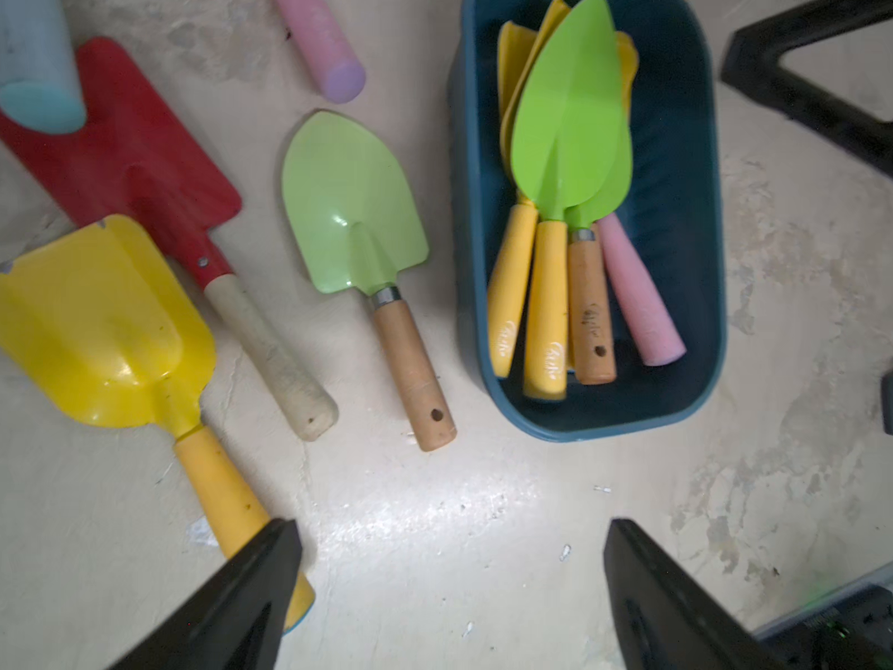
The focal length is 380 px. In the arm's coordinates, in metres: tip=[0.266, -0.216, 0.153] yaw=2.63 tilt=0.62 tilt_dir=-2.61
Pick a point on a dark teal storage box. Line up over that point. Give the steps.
Dark teal storage box: at (670, 210)
Spot straight below the gripper: (376, 429)
Offset right in the image ≈ 0.190 m
Offset up in the image ≈ 0.131 m
Image right, in the arm's axes = (cos(yaw), sin(yaw)) = (cos(2.63), sin(2.63)) = (-0.872, 0.490)
Image up, in the arm's axes = (-sin(yaw), cos(yaw)) = (-0.490, -0.872)
Move = offset right × image right + offset up × image up = 0.190 × (-0.872, 0.490) + 0.131 × (-0.490, -0.872) = (-0.230, -0.021) m
Goal = tip + move = (0.266, -0.216) + (-0.230, -0.021) = (0.036, -0.237) m
Distance to move = √((-0.230)² + (-0.021)²) = 0.231 m
Lined up already (within 0.02 m)? 0.231 ≥ 0.02, so no
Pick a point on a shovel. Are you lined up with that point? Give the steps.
Shovel: at (350, 207)
Spot straight below the gripper: (376, 429)
Offset right in the image ≈ -0.017 m
Offset up in the image ≈ 0.122 m
Image right, in the arm's axes = (cos(yaw), sin(yaw)) = (cos(2.63), sin(2.63)) = (-0.872, 0.490)
Image up, in the arm's axes = (-sin(yaw), cos(yaw)) = (-0.490, -0.872)
Move = offset right × image right + offset up × image up = -0.017 × (-0.872, 0.490) + 0.122 × (-0.490, -0.872) = (-0.045, -0.115) m
Goal = tip + move = (0.266, -0.216) + (-0.045, -0.115) = (0.221, -0.331) m
Distance to move = √((-0.045)² + (-0.115)²) = 0.123 m
Lined up (within 0.02 m)? 0.123 ≥ 0.02, so no
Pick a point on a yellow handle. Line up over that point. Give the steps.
Yellow handle: at (235, 512)
Spot straight below the gripper: (376, 429)
Offset right in the image ≈ -0.070 m
Offset up in the image ≈ -0.028 m
Image right, in the arm's axes = (cos(yaw), sin(yaw)) = (cos(2.63), sin(2.63)) = (-0.872, 0.490)
Image up, in the arm's axes = (-sin(yaw), cos(yaw)) = (-0.490, -0.872)
Move = offset right × image right + offset up × image up = -0.070 × (-0.872, 0.490) + (-0.028) × (-0.490, -0.872) = (0.075, -0.010) m
Goal = tip + move = (0.266, -0.216) + (0.075, -0.010) = (0.341, -0.226) m
Distance to move = √(0.075² + (-0.010)²) = 0.076 m
Lined up already (within 0.02 m)? 0.076 ≥ 0.02, so no
